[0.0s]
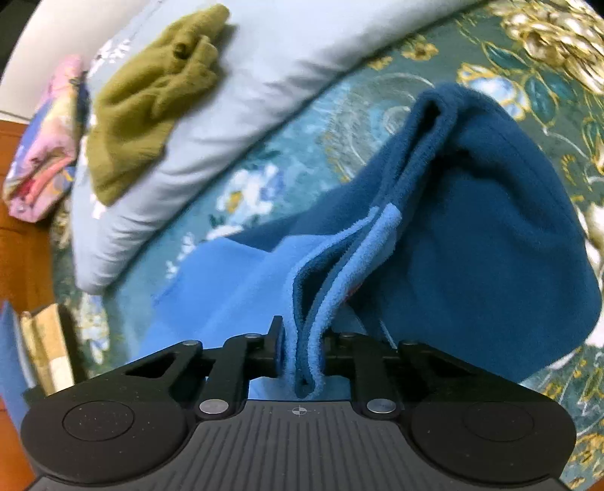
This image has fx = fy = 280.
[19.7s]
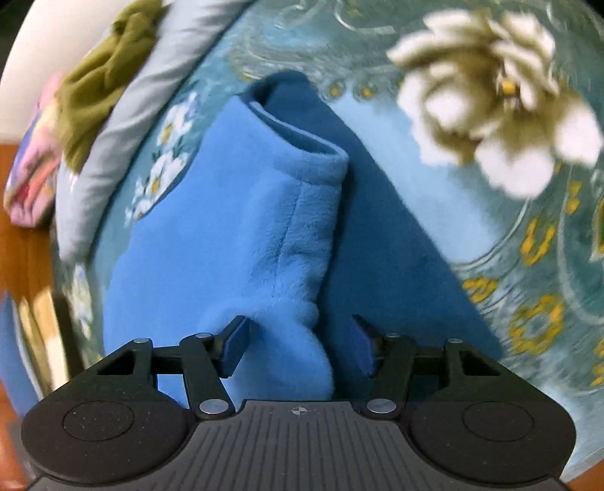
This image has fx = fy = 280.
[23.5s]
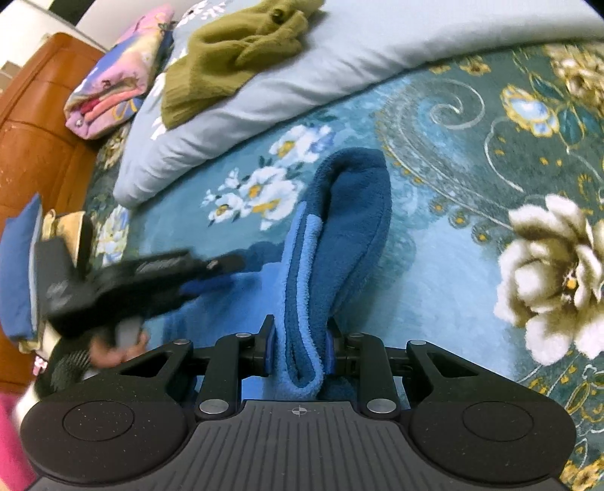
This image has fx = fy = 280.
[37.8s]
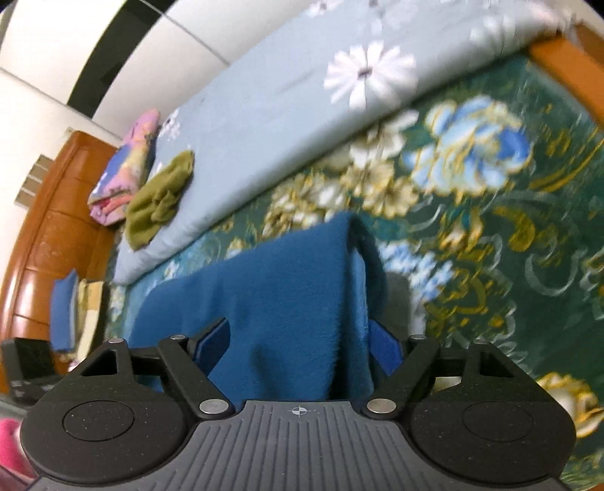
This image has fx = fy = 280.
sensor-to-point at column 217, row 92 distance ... 108.8 cm
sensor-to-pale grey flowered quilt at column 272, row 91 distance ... 66.8 cm
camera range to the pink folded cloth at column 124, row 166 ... 126.1 cm
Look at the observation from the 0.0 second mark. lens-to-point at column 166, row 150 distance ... 34.1 cm
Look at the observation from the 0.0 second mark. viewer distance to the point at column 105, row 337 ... 51.9 cm
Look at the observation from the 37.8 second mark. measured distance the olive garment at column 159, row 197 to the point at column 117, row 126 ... 165.1 cm
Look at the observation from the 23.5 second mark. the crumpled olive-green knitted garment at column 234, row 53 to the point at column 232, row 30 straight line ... 6.6 cm
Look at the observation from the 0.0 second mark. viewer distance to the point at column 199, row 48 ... 26.3 cm
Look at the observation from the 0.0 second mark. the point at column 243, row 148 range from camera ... 33.5 cm
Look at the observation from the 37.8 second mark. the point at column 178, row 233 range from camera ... 73.6 cm
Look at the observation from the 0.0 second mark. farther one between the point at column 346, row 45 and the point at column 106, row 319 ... the point at column 106, row 319
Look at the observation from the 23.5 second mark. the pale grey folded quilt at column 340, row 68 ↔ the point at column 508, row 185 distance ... 26.1 cm
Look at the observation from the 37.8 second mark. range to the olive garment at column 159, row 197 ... 75.9 cm
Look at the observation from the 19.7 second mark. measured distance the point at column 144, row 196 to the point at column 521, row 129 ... 44.1 cm
